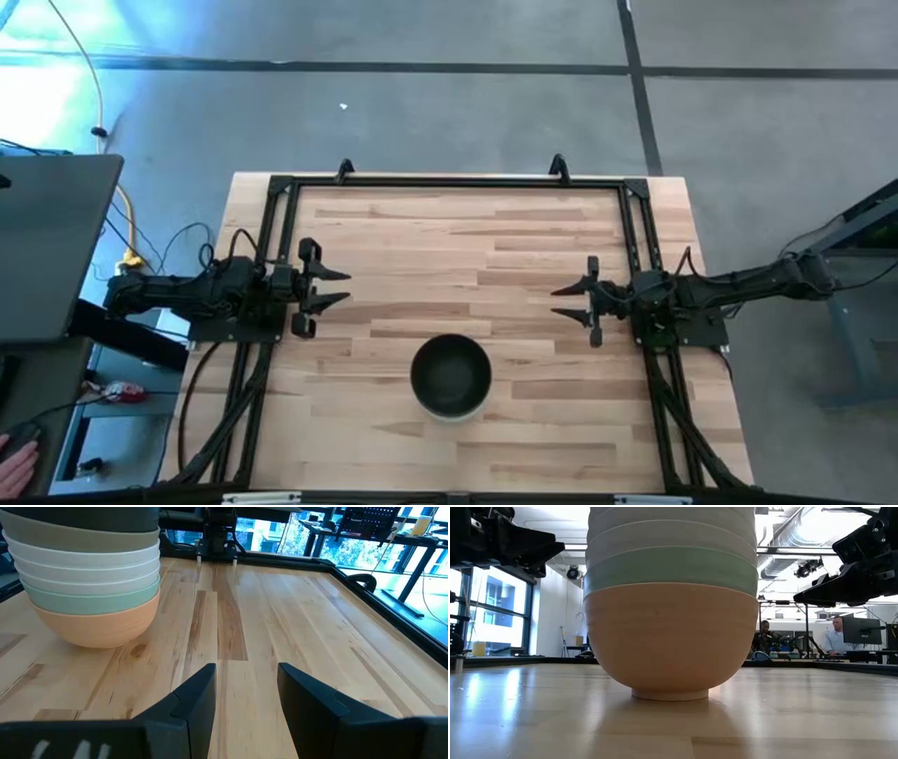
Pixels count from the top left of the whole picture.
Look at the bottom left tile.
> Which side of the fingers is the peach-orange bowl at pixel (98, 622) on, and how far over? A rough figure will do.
left 0.15 meters
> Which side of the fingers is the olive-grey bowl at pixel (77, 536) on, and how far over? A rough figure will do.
left 0.14 meters
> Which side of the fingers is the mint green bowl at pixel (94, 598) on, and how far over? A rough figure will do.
left 0.15 meters
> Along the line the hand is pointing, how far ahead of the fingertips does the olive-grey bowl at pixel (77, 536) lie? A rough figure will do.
about 0.12 meters
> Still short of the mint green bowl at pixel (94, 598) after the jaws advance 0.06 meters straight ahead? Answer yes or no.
yes
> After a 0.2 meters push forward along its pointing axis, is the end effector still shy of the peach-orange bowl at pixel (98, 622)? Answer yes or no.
no
